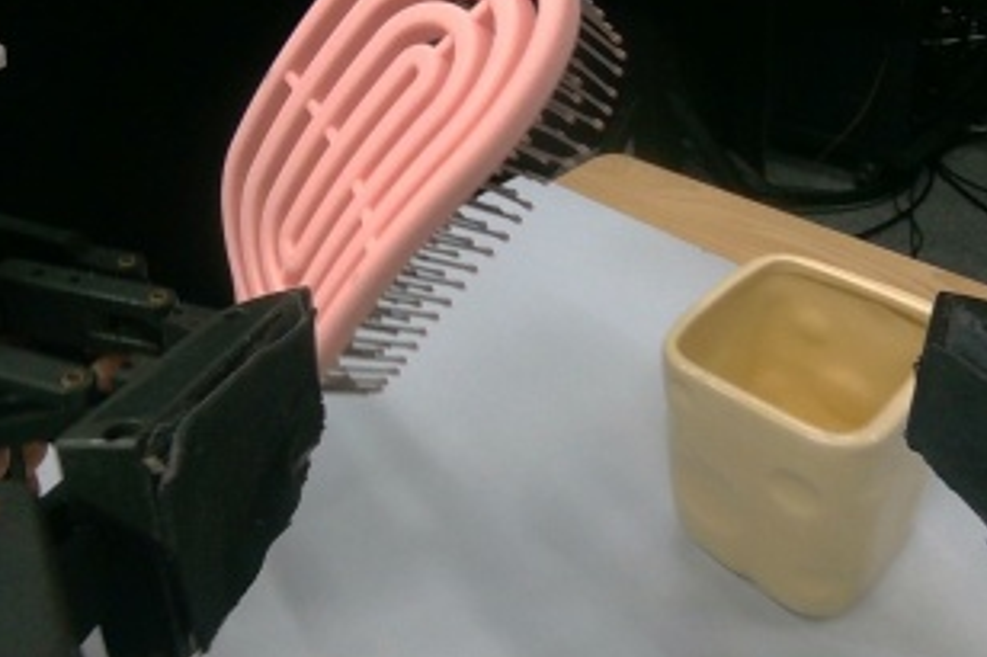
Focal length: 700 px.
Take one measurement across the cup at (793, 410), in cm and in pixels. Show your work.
Real size ~ 13.5 cm
Edges: (790, 606), (797, 257)
Size in the image = sqrt((797 - 790)**2 + (606 - 257)**2) = 349 px
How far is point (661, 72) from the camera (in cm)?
144.8
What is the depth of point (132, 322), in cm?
19.5
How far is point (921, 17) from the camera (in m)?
1.35
